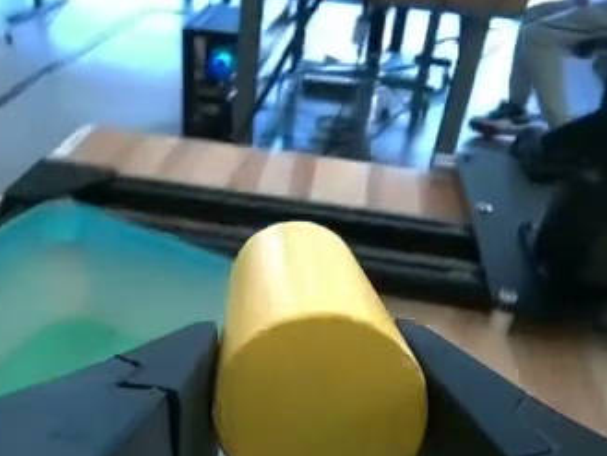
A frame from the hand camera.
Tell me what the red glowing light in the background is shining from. The light is blue, on a dark box
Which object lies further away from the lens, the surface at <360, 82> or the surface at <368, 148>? the surface at <360, 82>
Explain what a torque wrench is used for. A torque wrench is used to tighten bolts or nuts to a specific amount of turning force.
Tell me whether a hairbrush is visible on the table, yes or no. No
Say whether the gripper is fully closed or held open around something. Held open around an object
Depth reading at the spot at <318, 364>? approximately 0.3 feet
